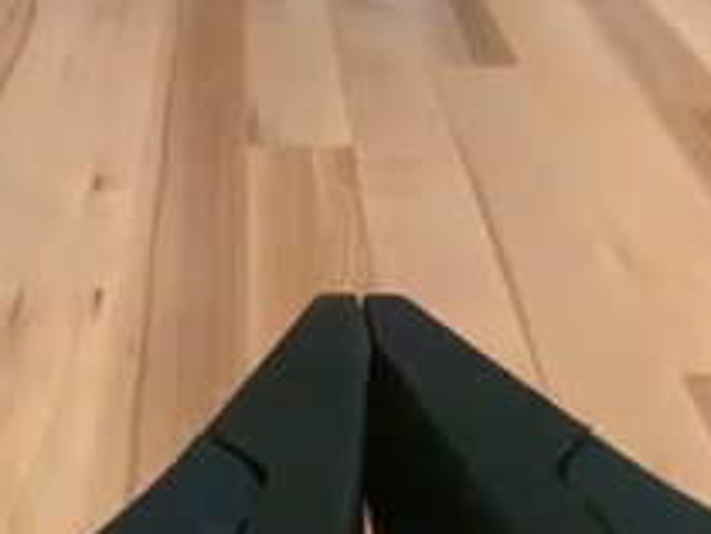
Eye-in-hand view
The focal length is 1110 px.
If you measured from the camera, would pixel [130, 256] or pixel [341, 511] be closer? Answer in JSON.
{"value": "pixel [341, 511]"}
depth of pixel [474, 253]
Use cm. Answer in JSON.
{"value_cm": 41.6}
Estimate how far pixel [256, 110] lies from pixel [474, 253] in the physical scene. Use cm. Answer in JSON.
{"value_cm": 14.1}
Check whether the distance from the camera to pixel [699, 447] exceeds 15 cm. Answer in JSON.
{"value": true}
